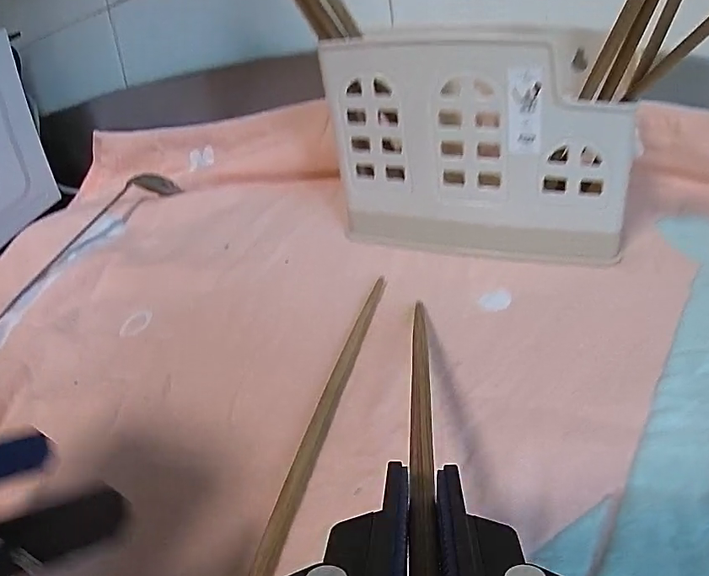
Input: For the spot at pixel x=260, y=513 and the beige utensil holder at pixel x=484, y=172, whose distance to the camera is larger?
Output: beige utensil holder at pixel x=484, y=172
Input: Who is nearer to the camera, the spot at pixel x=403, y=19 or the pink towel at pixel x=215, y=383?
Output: pink towel at pixel x=215, y=383
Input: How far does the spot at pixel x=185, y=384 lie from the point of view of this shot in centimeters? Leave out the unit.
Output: 27.3
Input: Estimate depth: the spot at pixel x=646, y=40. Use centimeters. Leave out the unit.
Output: 22.2
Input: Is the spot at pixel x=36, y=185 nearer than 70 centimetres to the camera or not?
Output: yep
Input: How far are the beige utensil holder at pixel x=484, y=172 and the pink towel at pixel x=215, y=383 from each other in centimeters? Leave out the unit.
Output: 19.6
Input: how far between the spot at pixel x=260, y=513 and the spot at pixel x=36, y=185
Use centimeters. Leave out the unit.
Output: 54.0
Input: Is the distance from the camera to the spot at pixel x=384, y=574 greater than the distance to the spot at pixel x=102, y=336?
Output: nope
